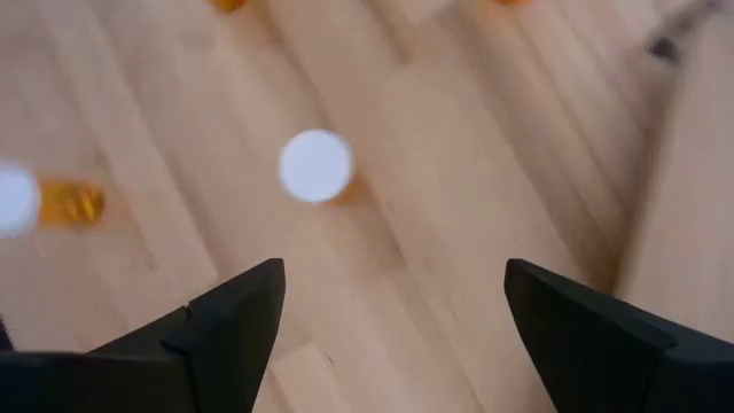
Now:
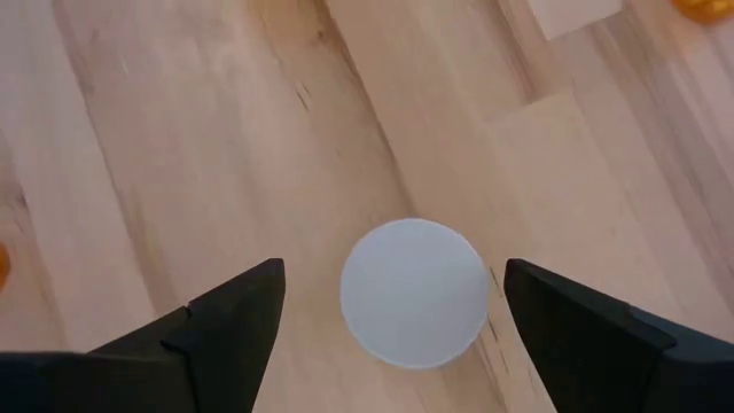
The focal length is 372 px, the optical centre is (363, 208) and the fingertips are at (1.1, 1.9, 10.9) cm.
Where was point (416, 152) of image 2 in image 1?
[336, 99]
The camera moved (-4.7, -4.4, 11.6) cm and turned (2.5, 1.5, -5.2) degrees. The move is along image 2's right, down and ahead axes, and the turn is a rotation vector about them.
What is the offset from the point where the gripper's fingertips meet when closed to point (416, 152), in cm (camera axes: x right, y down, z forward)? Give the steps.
Same point in image 1: (336, 99)
Lens distortion: small
With the camera's turn undone = (336, 99) rotated by (-2.5, -1.5, 5.2) degrees = (336, 114)
Shift in x = 336 − 416 = -80 px
Pixels from centre = 336 − 363 = -27 px
Depth = (focal length × move right − pixels from centre × move ahead) ÷ shift = (372 × (-4.7) − (-27) × 11.6) ÷ (-80) = (-1748.4 − (-313.2)) ÷ (-80) = -1435.2 ÷ (-80) = 17.9 cm
Right of the camera = (x − centre x) × depth ÷ focal length = (416 − 363) × 17.9 ÷ 372 = 2.6 cm
Down from the camera = (y − centre y) × depth ÷ focal length = (152 − 208) × 17.9 ÷ 372 = -2.7 cm
Offset = (right, down, depth) − fingertips = (2.6, -2.7, 17.9) − (1.1, 1.9, 10.9) = (1.5, -4.6, 7.0) cm
Would closing now pinch that exact spot? no
